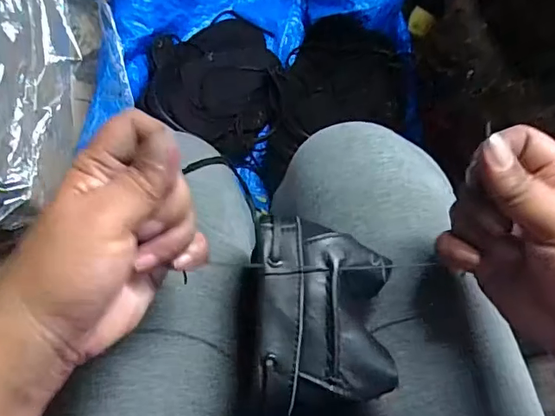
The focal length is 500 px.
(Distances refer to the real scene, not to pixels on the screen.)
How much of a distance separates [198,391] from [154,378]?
0.095 ft

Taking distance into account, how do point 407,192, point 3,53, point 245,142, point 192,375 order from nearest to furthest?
point 192,375
point 407,192
point 3,53
point 245,142

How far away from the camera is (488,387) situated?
1.024 feet

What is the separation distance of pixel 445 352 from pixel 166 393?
0.17 metres

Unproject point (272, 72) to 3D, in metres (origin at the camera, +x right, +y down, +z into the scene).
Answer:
(-0.009, -0.216, 0.802)

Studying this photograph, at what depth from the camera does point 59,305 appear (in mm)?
206

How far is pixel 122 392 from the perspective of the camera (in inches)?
11.31

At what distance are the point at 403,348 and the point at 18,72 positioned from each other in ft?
1.18

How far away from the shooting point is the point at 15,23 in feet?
1.29

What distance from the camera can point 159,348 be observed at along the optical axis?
29.7 centimetres

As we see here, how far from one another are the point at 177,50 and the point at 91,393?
25.04 inches

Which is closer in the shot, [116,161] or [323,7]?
[116,161]

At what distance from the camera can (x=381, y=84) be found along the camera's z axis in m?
0.79

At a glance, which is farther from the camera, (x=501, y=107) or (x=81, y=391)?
(x=501, y=107)

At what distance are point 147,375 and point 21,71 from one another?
10.67 inches

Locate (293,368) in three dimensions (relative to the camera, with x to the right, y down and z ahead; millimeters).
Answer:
(8, 86, 269)

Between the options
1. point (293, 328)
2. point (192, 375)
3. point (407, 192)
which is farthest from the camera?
point (407, 192)

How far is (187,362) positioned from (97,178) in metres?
0.13

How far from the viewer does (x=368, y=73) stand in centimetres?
79.8

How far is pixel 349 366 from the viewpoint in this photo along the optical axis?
0.27m

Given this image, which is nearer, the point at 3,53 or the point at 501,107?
the point at 3,53

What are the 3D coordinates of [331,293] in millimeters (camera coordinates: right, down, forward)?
(29, 47, 278)

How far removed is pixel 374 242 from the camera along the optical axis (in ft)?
1.08
